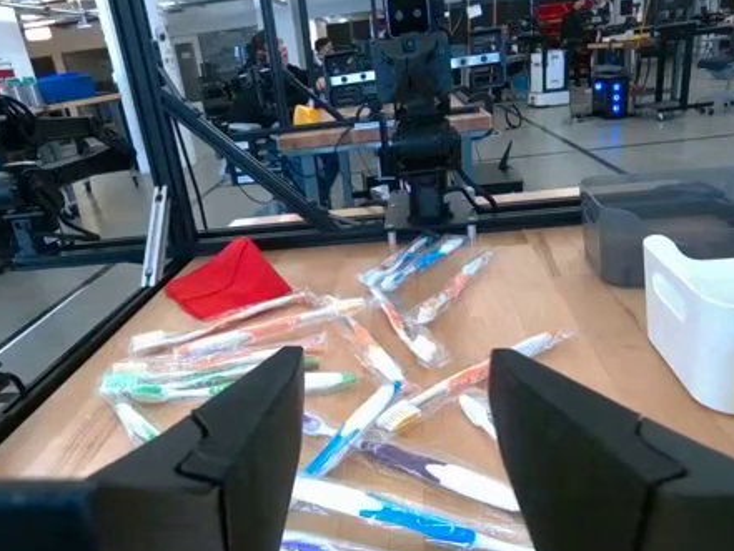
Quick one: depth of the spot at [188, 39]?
4358 mm

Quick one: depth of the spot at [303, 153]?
1966 mm

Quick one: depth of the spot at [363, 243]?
753 mm

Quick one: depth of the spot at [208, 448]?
64 mm

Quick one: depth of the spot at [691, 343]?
361 mm

